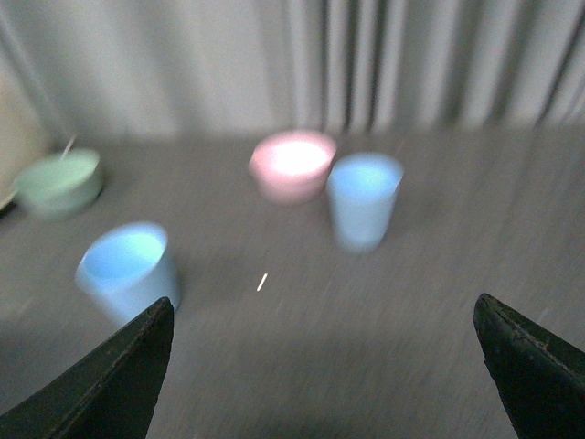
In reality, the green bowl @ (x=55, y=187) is 131 millimeters wide.
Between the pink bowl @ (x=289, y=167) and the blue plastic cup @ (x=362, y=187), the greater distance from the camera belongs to the pink bowl.
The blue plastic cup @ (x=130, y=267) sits 377 millimeters from the camera.
